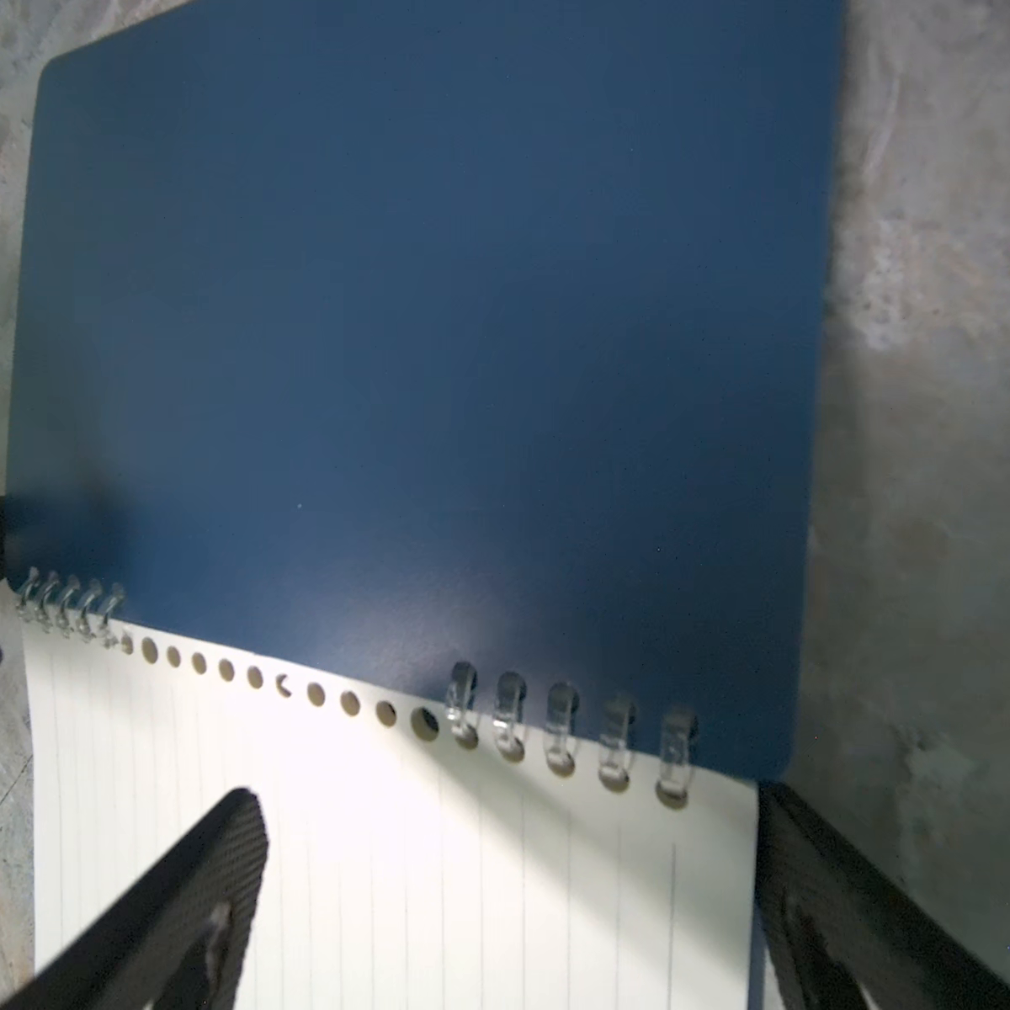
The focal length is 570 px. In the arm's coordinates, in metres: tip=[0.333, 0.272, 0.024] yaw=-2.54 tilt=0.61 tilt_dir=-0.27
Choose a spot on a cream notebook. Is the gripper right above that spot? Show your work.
Cream notebook: pixel (470, 878)
Spot straight below the gripper: (522, 780)
Gap right in the image ≈ -0.013 m
Gap up in the image ≈ -0.022 m
Image right, in the arm's axes = (cos(yaw), sin(yaw)) = (cos(-2.54), sin(-2.54)) = (-0.824, -0.566)
Image up, in the arm's axes = (-sin(yaw), cos(yaw)) = (0.566, -0.824)
Move = gap right * image right + gap up * image up = -0.013 * (-0.824, -0.566) + (-0.022) * (0.566, -0.824) = (-0.002, 0.025) m
Goal = tip + move = (0.333, 0.272) + (-0.002, 0.025) = (0.331, 0.297) m
Length of the move = sqrt((-0.002)^2 + 0.025^2) = 0.025 m
Lined up (within 0.02 m)? 0.025 >= 0.02, so no
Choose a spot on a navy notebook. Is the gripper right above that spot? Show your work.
Navy notebook: pixel (424, 250)
Spot straight below the gripper: (522, 780)
Gap right in the image ≈ -0.019 m
Gap up in the image ≈ 0.096 m
Image right, in the arm's axes = (cos(yaw), sin(yaw)) = (cos(-2.54), sin(-2.54)) = (-0.824, -0.566)
Image up, in the arm's axes = (-sin(yaw), cos(yaw)) = (0.566, -0.824)
Move = gap right * image right + gap up * image up = -0.019 * (-0.824, -0.566) + 0.096 * (0.566, -0.824) = (0.070, -0.068) m
Goal = tip + move = (0.333, 0.272) + (0.070, -0.068) = (0.403, 0.204) m
Length of the move = sqrt(0.070^2 + (-0.068)^2) = 0.098 m
Lined up (within 0.02 m)? 0.098 >= 0.02, so no
